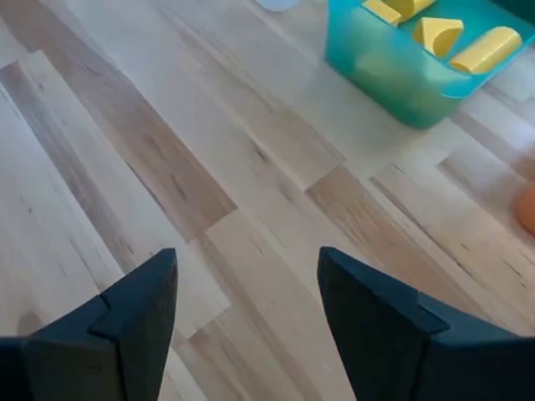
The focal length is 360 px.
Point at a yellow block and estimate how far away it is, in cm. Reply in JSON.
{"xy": [484, 55], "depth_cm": 26.6}
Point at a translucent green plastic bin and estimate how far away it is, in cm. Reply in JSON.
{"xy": [412, 82], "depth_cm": 24.6}
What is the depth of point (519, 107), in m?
0.286
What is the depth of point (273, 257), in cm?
24.0
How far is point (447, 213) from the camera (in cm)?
25.2
